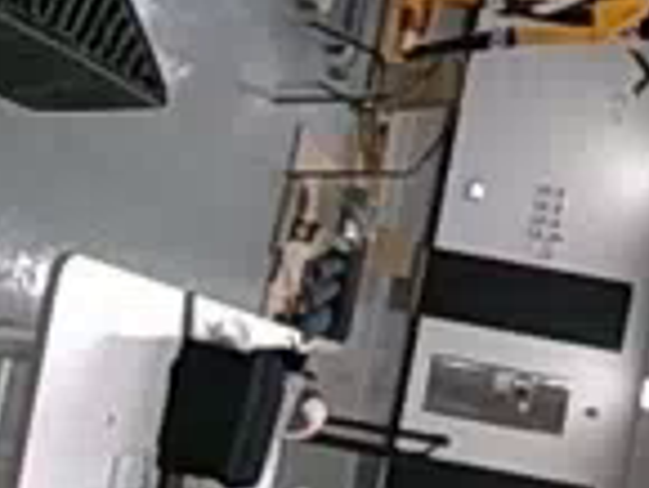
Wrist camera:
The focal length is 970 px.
Q1. Give me the range from the camera to point 539,60. Report lengths in cm.
A1. 1055

Q2. Kindly provide the distance between point 203,445 and point 597,185. Report lengths in cm.
A2. 944

Q3. For the log: distance between point 436,378 and point 548,208? Report lengths in cm.
A3. 222

Q4. distance from camera to point 516,248? Report lengths in cm.
A4. 1042

